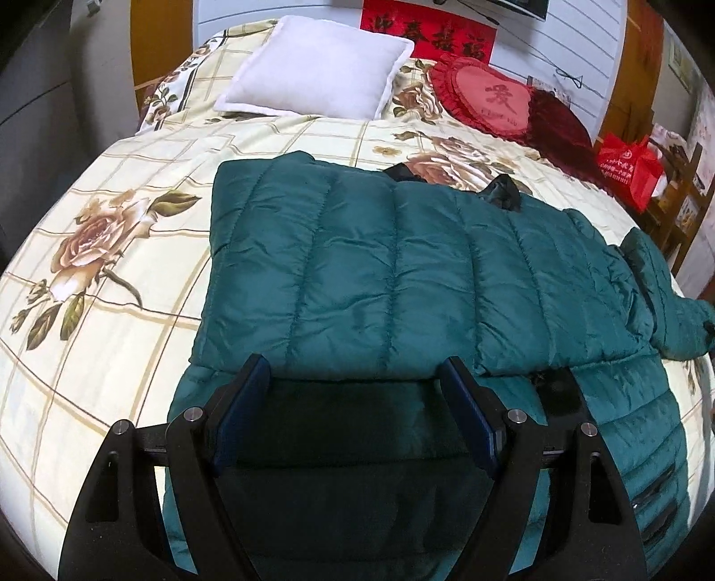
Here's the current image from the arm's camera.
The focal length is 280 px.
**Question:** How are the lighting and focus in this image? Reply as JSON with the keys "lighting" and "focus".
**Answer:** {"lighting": "bright enough to see clearly", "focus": "mostly sharp"}

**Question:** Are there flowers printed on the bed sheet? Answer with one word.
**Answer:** Yes

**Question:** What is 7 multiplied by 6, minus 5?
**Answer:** It is 37.

**Question:** In this picture, how far from the camera is the white pillow at pixel (x=313, y=67)? [m] Leave out the unit.
**Answer:** 0.47

**Question:** Compute the depth of the red heart cushion at pixel (x=487, y=96) in camera coordinates. [m] Leave out the unit.
**Answer:** 0.68

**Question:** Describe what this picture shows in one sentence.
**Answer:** A dark teal quilted jacket lies partly folded on a bed with a floral sheet and some cushions, with black gripper fingers reaching in from the bottom of the view.

**Question:** Is the camera more than 0.3 metres away from the point at (x=466, y=254)? (Y/N)
**Answer:** N

